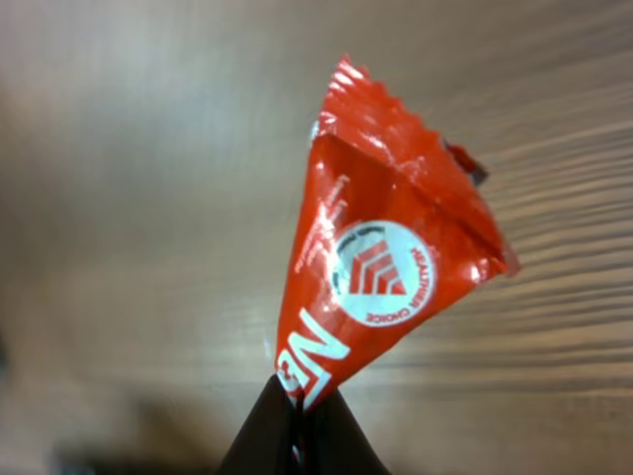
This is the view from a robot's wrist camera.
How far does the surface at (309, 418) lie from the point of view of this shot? Somewhere near 7.5 centimeters.
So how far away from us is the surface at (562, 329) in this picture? The depth is 23.9 centimeters.
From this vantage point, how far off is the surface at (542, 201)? Maybe 21.9 centimeters.
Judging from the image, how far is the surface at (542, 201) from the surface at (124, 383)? Around 39.5 centimeters.
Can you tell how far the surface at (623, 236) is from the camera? Close to 21.1 centimeters.
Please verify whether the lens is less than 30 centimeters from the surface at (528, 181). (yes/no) yes
